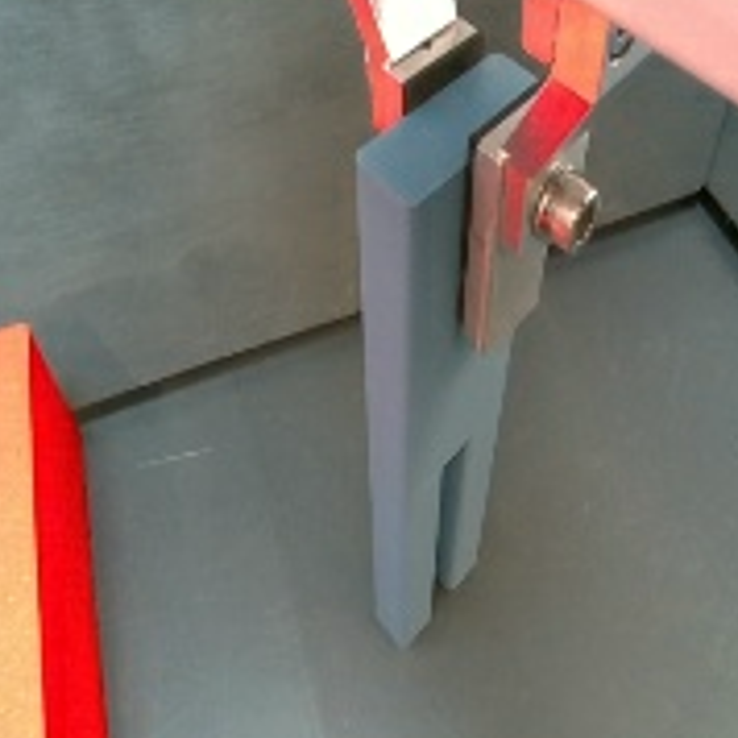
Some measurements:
In terms of distance from the camera, by what margin does point x=483, y=619 exceed point x=412, y=362?
=> Something like 8.7 cm.
How far off is point x=18, y=565 from whoever took this picture?
=> It's about 19.5 cm away.
Can you tell if point x=288, y=138 is closer to the camera than point x=420, y=657? Return a boolean.
=> False
Who is nearer to the camera, point x=470, y=114 or point x=6, y=400?
=> Going with point x=470, y=114.
What distance is there between point x=483, y=619 and point x=288, y=138?
=> My estimate is 17.1 cm.
From point x=412, y=362, how far is point x=420, y=657?
=> 11.2 cm or so.
